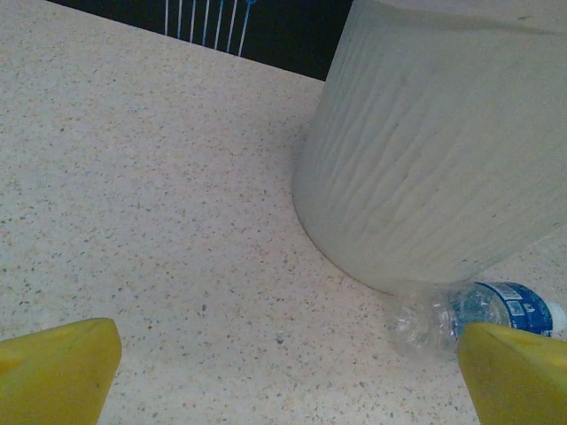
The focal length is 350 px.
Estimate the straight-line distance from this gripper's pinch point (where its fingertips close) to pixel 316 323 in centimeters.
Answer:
20.4

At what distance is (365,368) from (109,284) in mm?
210

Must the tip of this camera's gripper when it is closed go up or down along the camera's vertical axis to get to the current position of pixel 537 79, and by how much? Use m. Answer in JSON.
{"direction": "up", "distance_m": 0.094}

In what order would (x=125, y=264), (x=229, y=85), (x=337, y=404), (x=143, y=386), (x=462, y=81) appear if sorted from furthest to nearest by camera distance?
(x=229, y=85) > (x=125, y=264) > (x=337, y=404) > (x=143, y=386) > (x=462, y=81)

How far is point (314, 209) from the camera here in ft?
1.050

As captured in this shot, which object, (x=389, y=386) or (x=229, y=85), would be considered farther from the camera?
(x=229, y=85)

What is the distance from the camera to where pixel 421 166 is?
0.706ft

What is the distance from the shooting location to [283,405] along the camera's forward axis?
0.790 ft

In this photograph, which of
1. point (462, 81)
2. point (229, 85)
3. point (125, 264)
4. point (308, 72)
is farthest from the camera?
point (308, 72)

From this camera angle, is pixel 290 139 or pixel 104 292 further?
pixel 290 139

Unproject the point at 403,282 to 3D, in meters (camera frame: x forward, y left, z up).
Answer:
(0.300, -0.105, -0.061)

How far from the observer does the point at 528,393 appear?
6.7 cm

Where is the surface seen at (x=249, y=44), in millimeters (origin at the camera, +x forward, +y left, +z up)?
(515, 51, 251)

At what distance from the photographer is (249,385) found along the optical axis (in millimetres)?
243

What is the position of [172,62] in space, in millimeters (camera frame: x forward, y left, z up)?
(466, 151, 204)

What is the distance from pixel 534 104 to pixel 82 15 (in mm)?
558

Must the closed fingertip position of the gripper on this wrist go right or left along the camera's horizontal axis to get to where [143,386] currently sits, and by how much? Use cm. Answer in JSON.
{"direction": "left", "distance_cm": 9.3}

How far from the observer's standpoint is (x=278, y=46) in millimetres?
515

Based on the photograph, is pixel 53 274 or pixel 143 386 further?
pixel 53 274

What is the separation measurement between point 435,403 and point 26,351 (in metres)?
0.293

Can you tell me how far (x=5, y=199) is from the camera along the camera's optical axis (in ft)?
0.915

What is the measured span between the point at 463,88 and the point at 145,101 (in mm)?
346

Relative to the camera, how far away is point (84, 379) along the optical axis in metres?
0.080

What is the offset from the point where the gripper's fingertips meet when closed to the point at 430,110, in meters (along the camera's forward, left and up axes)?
(0.099, -0.081, 0.091)

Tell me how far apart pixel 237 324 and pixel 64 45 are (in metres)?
0.410

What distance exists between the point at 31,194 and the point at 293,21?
1.303 feet

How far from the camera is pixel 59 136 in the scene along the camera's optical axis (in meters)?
0.334
